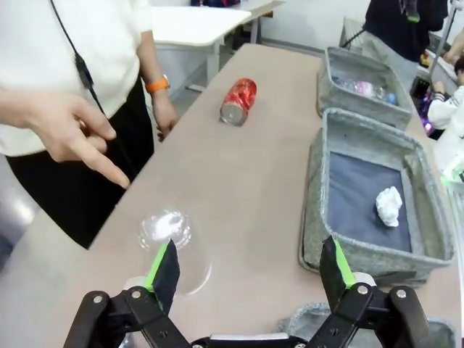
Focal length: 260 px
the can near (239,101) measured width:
0.059 meters.
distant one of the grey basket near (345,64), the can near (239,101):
The grey basket.
